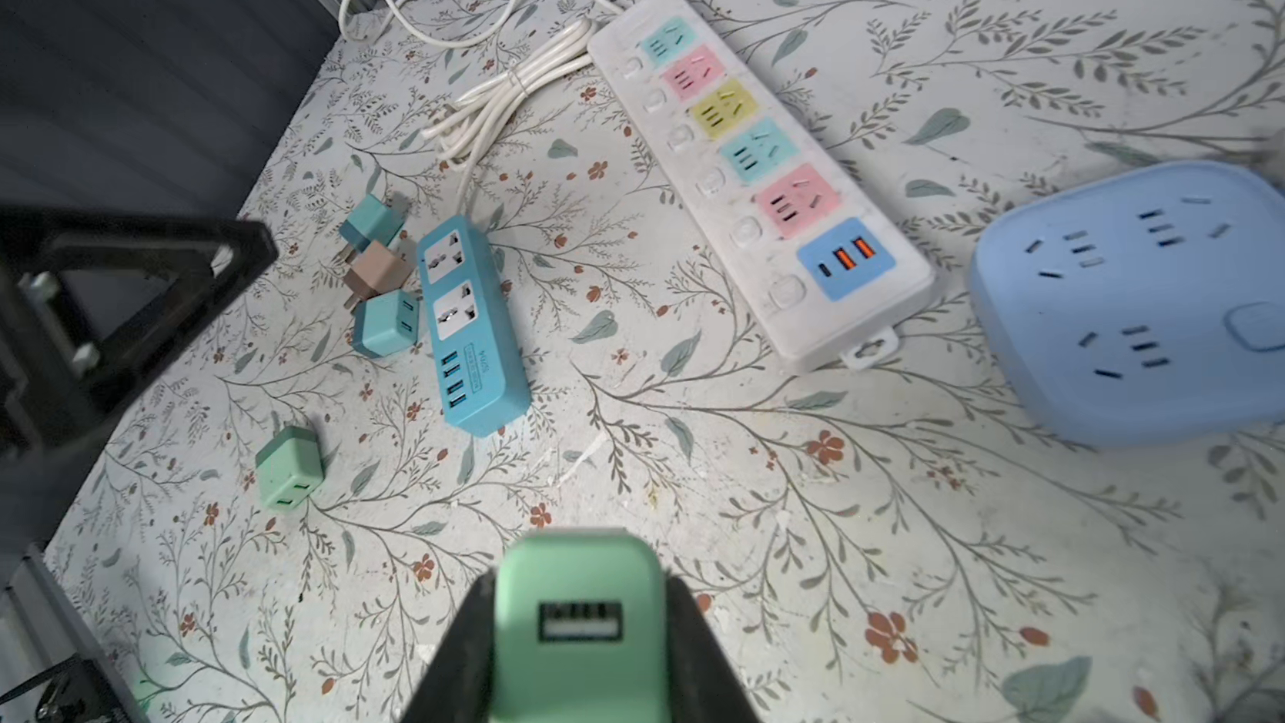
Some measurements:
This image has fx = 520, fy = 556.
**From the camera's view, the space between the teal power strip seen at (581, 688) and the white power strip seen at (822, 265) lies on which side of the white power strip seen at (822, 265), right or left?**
left

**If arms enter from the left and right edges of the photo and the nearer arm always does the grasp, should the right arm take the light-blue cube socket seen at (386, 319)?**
no

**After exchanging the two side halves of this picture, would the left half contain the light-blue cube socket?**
no

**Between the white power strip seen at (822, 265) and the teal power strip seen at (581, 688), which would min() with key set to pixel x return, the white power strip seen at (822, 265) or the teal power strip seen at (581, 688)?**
the teal power strip

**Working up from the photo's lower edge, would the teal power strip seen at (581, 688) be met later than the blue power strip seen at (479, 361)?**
no

